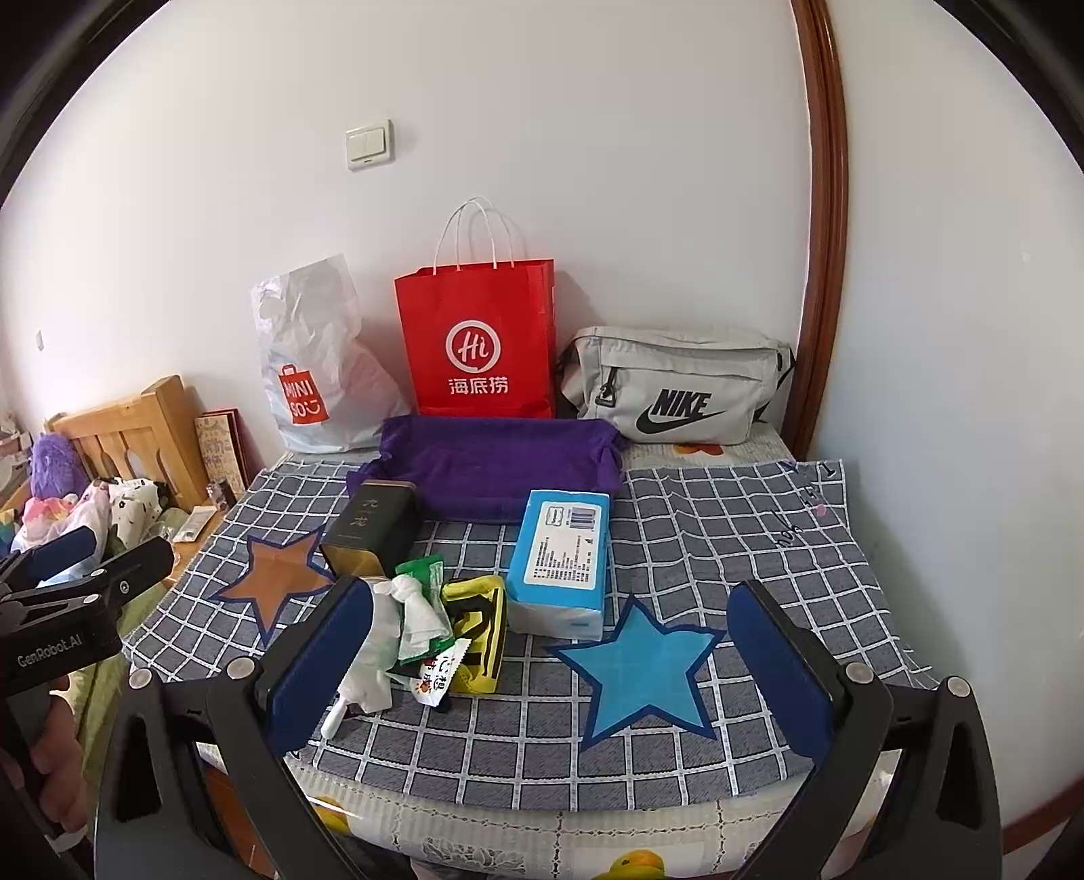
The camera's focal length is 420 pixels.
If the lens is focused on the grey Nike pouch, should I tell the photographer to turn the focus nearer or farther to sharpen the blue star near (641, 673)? nearer
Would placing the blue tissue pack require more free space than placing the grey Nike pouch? no
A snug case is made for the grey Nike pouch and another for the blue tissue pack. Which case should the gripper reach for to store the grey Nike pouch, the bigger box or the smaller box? the bigger box
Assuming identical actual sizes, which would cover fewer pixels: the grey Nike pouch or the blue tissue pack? the grey Nike pouch
